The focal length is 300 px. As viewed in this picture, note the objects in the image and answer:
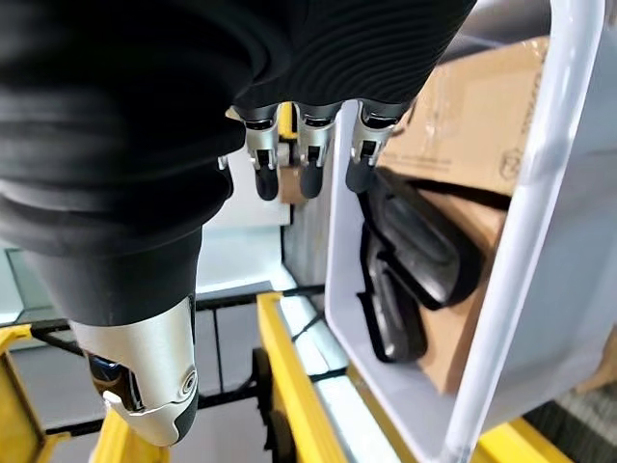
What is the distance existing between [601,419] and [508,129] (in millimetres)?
598

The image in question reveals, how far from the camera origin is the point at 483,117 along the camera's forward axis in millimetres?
319

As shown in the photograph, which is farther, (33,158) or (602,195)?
(602,195)

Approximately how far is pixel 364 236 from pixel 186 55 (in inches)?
21.49

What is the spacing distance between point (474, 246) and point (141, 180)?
1.282 ft

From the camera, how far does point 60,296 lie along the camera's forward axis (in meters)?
0.06

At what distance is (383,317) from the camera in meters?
0.51

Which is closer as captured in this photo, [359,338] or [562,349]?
[562,349]

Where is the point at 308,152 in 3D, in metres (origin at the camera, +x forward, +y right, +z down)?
(0.158, 0.007, -0.048)

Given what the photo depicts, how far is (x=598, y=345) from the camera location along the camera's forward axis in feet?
1.29

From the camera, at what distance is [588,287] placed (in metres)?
0.33

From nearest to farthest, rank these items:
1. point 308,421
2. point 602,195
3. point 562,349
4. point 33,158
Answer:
point 33,158, point 602,195, point 562,349, point 308,421

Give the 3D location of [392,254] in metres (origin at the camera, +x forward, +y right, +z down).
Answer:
(0.491, 0.159, 0.012)

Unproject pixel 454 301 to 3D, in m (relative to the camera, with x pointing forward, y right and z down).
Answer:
(0.393, 0.206, 0.071)

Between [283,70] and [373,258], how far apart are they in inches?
19.65

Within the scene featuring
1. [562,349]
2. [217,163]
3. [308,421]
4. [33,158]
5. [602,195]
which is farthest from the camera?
[308,421]

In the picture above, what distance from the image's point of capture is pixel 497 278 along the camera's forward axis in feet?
0.82

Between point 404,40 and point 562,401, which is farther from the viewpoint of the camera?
point 562,401

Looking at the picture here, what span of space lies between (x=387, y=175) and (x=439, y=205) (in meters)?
0.10

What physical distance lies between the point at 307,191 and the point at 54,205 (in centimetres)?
14.3

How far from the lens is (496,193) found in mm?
327

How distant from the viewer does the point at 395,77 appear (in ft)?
0.28

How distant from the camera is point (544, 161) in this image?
0.705 ft
